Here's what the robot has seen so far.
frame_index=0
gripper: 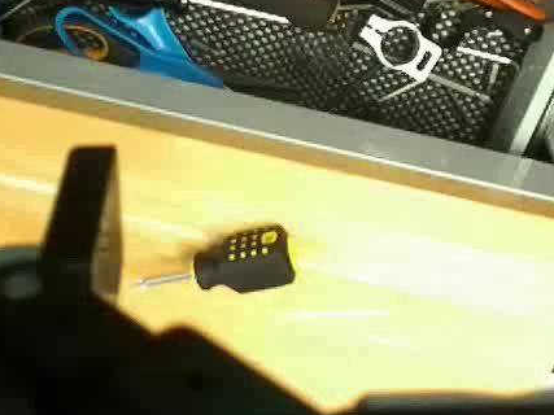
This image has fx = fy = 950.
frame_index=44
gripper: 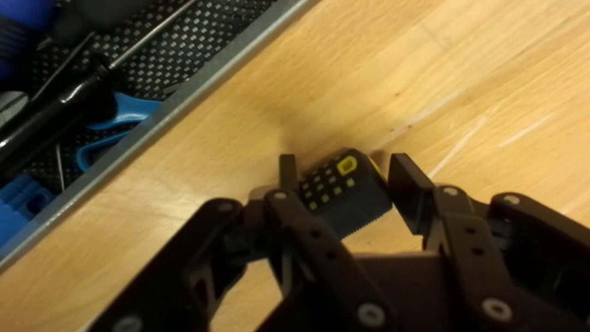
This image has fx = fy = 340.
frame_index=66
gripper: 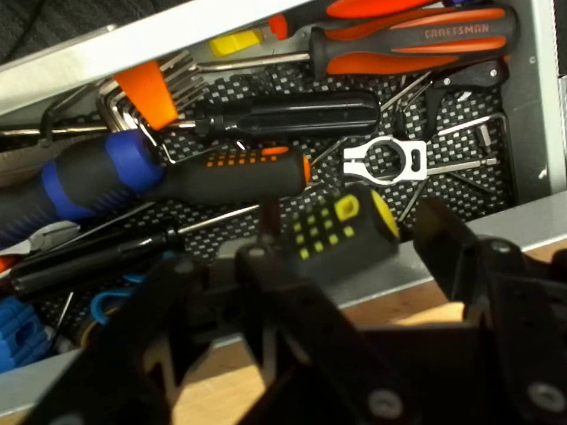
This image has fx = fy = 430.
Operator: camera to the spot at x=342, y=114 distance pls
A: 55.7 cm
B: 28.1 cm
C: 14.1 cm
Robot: B
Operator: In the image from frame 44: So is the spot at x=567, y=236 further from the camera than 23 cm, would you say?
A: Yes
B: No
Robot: B
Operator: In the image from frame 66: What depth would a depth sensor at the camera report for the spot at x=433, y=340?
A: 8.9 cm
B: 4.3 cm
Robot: A
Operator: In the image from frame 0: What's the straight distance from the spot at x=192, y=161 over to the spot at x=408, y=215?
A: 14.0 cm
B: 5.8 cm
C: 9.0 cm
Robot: A
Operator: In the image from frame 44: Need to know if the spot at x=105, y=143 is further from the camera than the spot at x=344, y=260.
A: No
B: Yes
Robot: B
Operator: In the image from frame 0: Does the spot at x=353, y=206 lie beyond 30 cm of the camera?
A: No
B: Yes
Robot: B
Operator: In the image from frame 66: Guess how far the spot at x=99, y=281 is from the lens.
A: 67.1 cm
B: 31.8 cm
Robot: B
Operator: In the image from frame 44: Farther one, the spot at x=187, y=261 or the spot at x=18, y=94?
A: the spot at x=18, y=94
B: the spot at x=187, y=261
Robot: A
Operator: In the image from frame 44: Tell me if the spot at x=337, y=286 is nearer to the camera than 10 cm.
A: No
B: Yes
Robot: B
